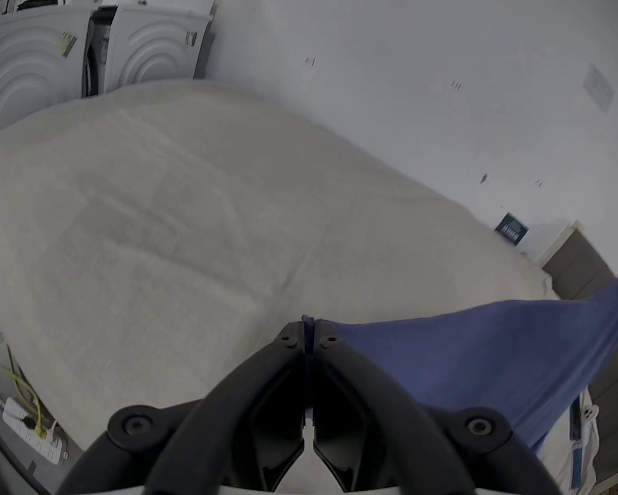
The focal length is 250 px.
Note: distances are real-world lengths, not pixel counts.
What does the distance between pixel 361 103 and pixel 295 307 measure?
0.98 meters

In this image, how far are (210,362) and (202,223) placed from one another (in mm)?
220

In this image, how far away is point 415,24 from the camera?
0.67 metres

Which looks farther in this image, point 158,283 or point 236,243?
point 236,243

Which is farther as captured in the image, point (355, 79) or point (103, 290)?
point (355, 79)

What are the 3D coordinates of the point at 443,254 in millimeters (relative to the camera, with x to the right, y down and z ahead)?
(363, 26, 607)

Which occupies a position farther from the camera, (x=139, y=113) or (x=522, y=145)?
(x=522, y=145)

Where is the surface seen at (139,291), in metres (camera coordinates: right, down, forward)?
(-0.211, 0.062, 0.262)

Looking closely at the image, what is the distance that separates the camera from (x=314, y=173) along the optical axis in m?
0.64

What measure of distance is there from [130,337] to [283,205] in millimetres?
362

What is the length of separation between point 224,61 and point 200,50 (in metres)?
0.19

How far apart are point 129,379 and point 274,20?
1.39 meters

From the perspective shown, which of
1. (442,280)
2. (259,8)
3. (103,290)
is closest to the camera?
(103,290)

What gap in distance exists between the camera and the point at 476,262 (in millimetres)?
650

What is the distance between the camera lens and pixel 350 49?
830 mm

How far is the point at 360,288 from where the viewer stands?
414mm

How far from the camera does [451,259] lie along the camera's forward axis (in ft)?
1.98

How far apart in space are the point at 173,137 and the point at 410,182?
867 mm

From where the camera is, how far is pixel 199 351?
0.828 feet

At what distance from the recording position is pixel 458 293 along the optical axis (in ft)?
1.67

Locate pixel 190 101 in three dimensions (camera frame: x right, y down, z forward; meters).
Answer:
(-0.420, -0.499, 0.698)

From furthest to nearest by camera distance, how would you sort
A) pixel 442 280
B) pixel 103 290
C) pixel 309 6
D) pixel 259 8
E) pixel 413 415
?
pixel 259 8 → pixel 309 6 → pixel 442 280 → pixel 103 290 → pixel 413 415

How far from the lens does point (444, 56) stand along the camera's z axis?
707mm
